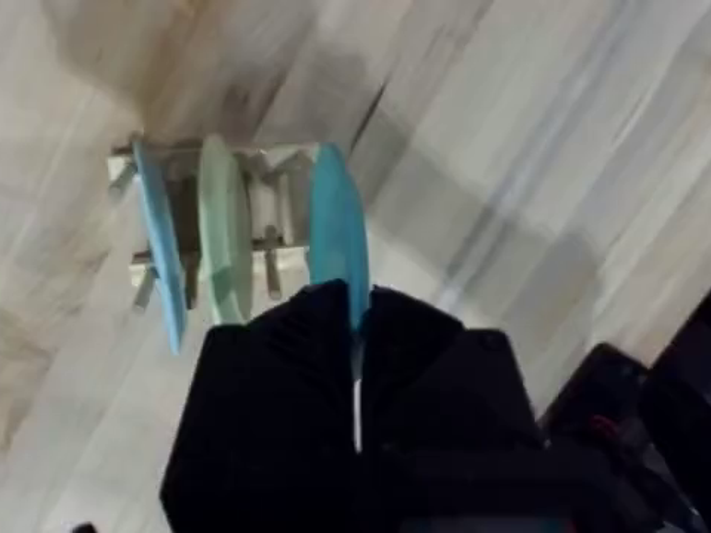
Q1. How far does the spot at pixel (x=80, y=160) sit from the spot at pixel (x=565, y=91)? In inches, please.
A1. 12.7 inches.

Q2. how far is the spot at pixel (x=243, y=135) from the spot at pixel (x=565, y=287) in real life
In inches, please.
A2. 11.0 inches.

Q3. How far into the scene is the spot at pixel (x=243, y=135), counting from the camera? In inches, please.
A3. 13.4 inches.

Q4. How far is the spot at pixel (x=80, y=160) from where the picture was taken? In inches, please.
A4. 12.7 inches.

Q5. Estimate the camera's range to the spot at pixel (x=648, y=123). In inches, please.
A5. 15.8 inches.

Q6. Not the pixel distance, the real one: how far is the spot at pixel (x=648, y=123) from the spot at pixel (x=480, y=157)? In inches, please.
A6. 5.3 inches.

